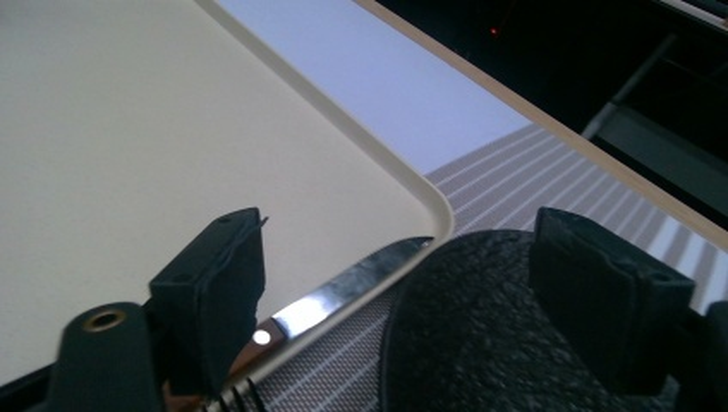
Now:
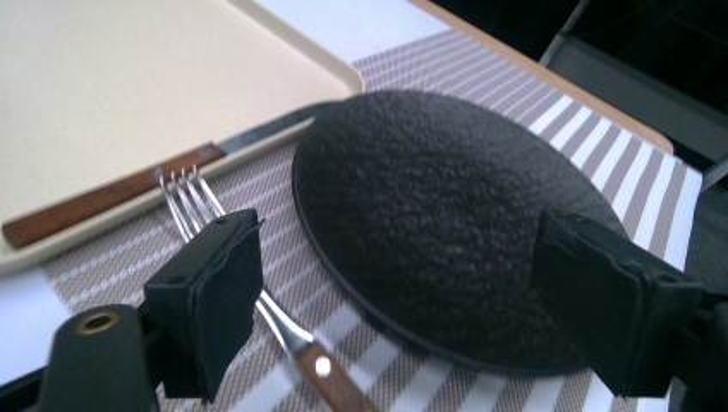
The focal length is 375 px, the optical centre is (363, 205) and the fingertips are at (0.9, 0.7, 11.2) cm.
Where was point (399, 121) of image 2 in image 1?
[497, 274]
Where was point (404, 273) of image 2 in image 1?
out of view
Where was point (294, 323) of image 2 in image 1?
out of view
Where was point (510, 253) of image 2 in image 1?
out of view
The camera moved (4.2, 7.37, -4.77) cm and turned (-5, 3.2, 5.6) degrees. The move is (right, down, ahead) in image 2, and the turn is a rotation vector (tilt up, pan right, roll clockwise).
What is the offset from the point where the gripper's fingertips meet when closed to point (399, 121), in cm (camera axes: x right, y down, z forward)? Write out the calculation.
In image 1: (497, 274)
Lens distortion: small
Corrected for the turn = (497, 274) rotated by (5, -3.2, -5.6) degrees = (477, 228)
Disparity in y = 228 − 121 = 107 px
Pixels from centre = 228 − 205 = 23 px
Depth = (focal length × move down − pixels from centre × move ahead) ÷ disparity = (375 × 7.37 − 23 × (-4.77)) ÷ 107 = (2763.75 − (-109.71)) ÷ 107 = 2873.46 ÷ 107 = 26.9 cm
Right of the camera = (x − centre x) × depth ÷ focal length = (399 − 363) × 26.9 ÷ 375 = 2.6 cm
Down from the camera = (y − centre y) × depth ÷ focal length = (121 − 205) × 26.9 ÷ 375 = -6.0 cm
Offset = (right, down, depth) − fingertips = (2.6, -6.0, 26.9) − (0.9, 0.7, 11.2) = (1.7, -6.7, 15.7) cm
Between the fingers? no
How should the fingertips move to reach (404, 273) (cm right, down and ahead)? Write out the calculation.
In image 1: out of view, so can't triangulate
Estimated depth ≈ 18.6 cm
Right of the camera = (x − centre x) × depth ÷ focal length = (404 − 363) × 18.6 ÷ 375 = 2.0 cm
Down from the camera = (y − centre y) × depth ÷ focal length = (273 − 205) × 18.6 ÷ 375 = 3.4 cm
Offset = (right, down, depth) − fingertips = (2.0, 3.4, 18.6) − (0.9, 0.7, 11.2) = (1.1, 2.7, 7.4) cm
Between the fingers? no
